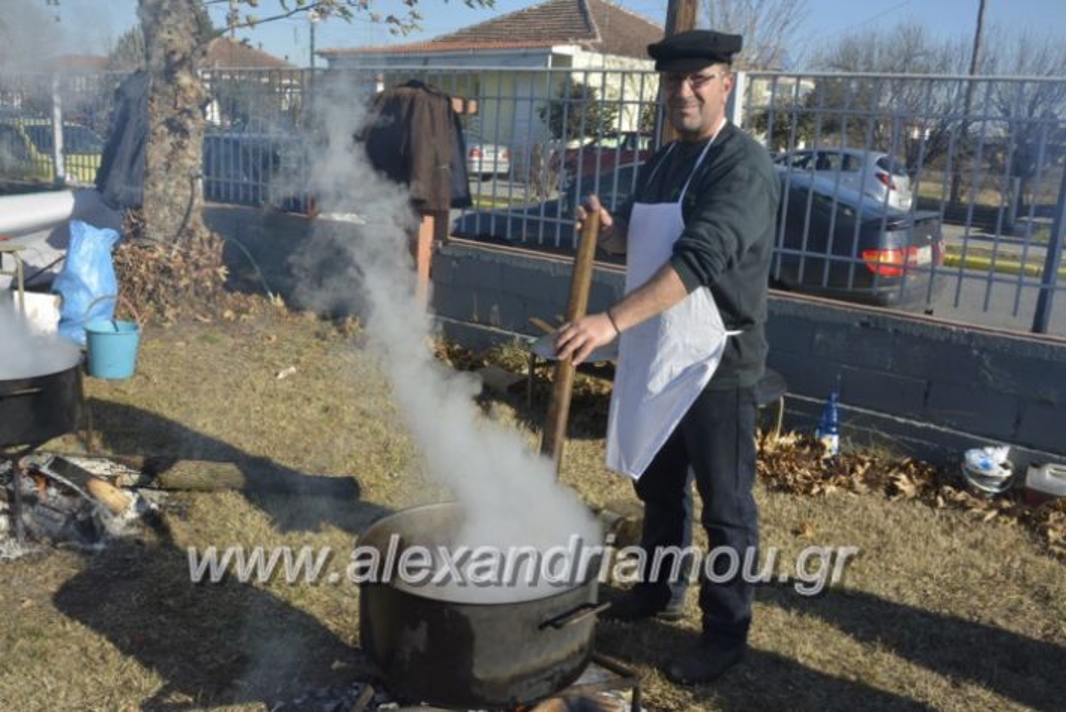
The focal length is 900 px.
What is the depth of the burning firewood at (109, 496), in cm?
428.5
